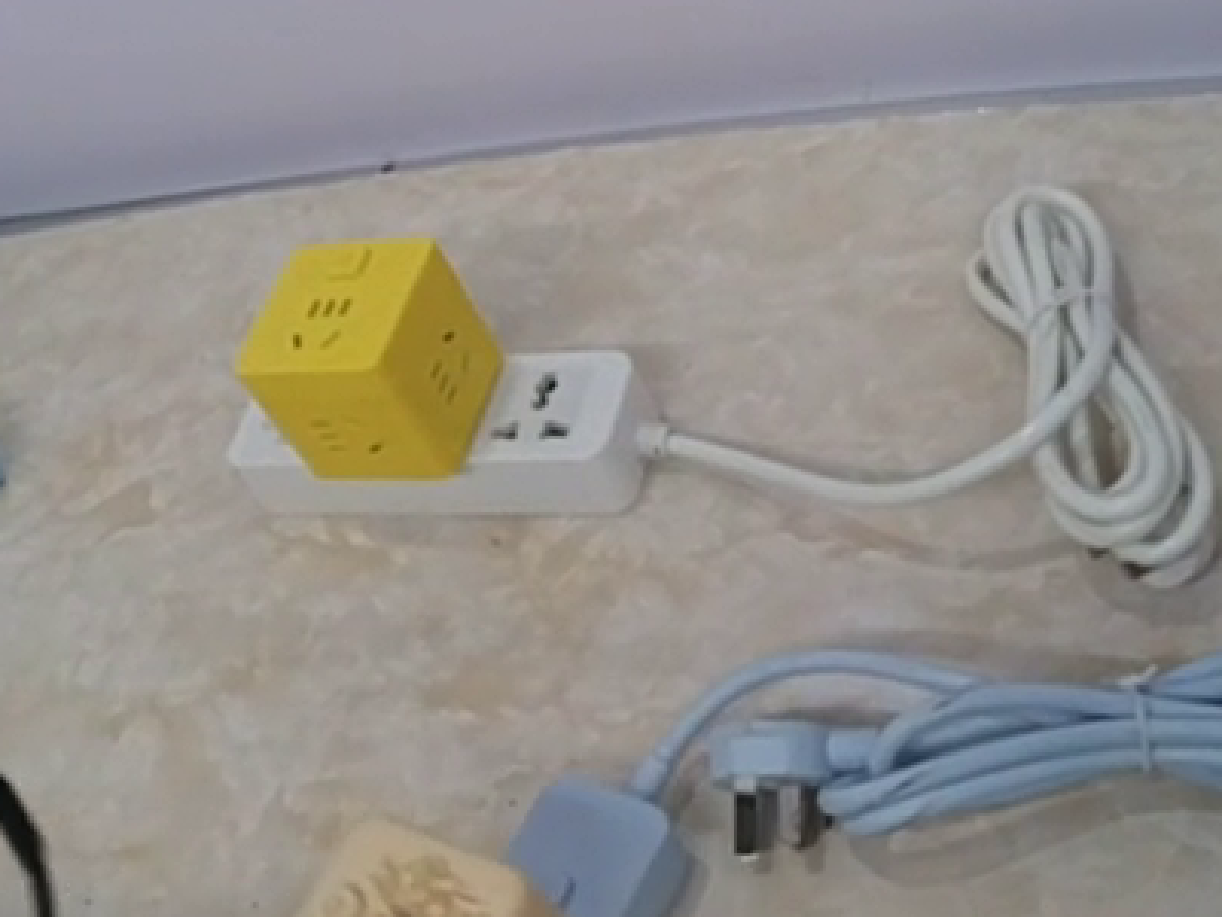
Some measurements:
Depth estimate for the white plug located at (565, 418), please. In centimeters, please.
That's 52.3 cm.
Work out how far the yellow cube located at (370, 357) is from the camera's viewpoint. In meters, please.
Its depth is about 0.478 m.
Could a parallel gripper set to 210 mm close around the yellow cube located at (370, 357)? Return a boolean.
true
